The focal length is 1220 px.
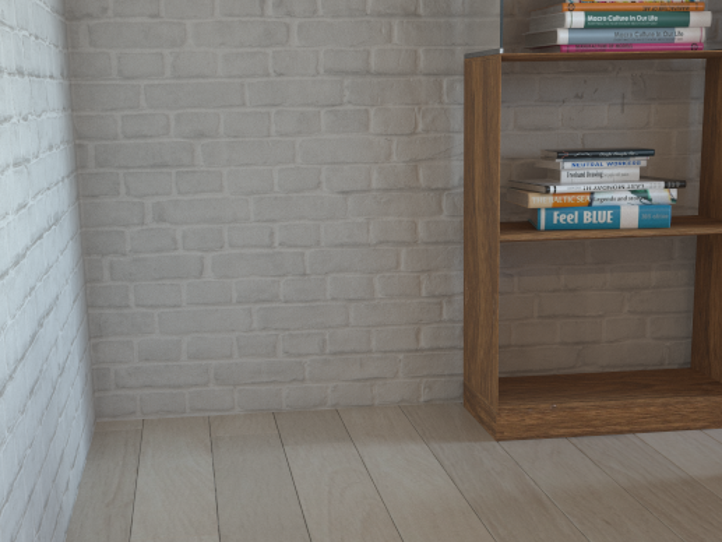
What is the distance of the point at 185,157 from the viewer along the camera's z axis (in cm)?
322

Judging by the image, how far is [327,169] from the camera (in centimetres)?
327

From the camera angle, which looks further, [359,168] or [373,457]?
[359,168]

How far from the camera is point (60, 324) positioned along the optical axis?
254cm

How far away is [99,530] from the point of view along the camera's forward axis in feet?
7.92

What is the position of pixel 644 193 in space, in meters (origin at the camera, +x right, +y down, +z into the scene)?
(0.70, -0.19, 3.06)

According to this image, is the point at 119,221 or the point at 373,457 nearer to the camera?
the point at 373,457

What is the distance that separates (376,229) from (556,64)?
0.65m

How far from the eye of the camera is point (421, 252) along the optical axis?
11.0 ft

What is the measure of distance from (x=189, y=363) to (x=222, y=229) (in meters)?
0.37

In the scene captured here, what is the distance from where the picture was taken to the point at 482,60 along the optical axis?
304 cm

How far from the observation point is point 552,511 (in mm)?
2475

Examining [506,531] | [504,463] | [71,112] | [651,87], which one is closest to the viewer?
[506,531]

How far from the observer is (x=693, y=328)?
341 cm

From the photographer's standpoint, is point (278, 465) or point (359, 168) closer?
point (278, 465)

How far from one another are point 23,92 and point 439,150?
138cm

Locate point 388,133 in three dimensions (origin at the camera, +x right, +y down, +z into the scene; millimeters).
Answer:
(74, -358, 3285)

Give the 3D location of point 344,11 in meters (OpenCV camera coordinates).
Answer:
(-0.04, -0.66, 3.23)

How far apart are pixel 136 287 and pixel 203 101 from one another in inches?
20.2

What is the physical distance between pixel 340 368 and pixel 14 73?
1488 millimetres

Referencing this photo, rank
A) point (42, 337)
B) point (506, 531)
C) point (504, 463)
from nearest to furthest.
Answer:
point (42, 337), point (506, 531), point (504, 463)

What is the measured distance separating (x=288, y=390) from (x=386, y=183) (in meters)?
0.62

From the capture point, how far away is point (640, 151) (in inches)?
121
